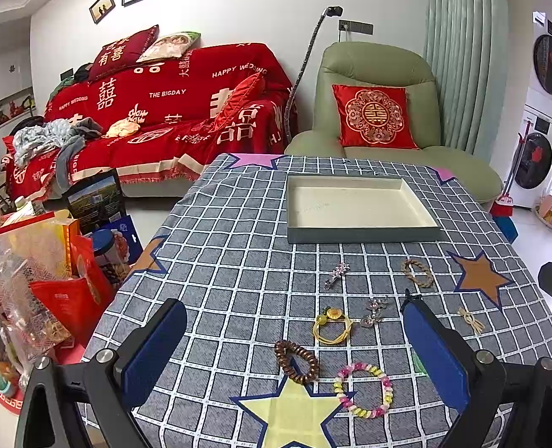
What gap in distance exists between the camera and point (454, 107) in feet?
3.704

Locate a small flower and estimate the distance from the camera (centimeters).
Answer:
(333,323), 30.3 centimeters

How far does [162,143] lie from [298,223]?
3.445 feet

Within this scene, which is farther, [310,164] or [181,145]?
[181,145]

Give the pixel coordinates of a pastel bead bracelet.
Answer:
[362, 391]

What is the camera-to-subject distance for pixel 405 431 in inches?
6.97

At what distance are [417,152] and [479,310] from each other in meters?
0.973

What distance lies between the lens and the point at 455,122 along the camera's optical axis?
1.153 m

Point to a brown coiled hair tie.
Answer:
(296,361)

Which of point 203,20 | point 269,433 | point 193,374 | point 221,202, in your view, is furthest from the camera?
point 203,20

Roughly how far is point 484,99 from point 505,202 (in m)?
0.747

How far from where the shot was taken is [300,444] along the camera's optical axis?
0.595 ft

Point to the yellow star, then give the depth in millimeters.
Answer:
[293, 418], 208 millimeters

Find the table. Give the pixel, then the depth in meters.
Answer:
(224,275), 0.378 meters

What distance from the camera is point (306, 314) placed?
317 millimetres

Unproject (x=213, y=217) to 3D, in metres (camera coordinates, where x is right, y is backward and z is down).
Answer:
(-0.123, -0.501, -0.014)

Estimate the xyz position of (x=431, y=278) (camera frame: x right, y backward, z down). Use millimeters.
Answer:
(240, -345, 85)

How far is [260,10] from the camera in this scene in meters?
1.412

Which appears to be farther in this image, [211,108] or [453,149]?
[211,108]

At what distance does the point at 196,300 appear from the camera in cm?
33.8

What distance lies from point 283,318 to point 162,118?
1736 millimetres

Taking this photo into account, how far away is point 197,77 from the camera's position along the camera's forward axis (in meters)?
1.503
